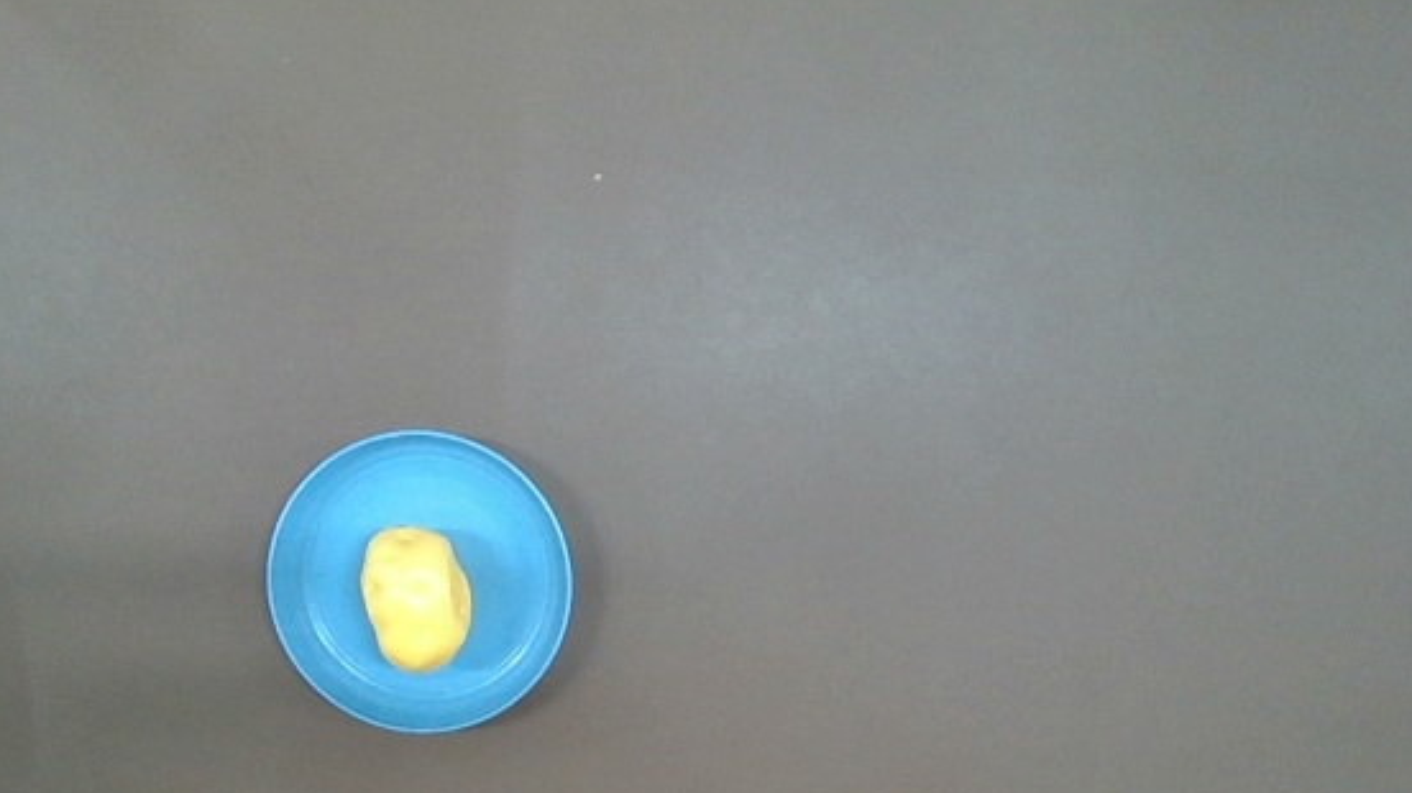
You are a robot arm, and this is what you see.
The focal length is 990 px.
### Could a parallel gripper set to 30 cm close around the plate at (436,479)?
yes

### What's the depth to the plate at (436,479), in centimetres? A rough figure will do.
approx. 65 cm

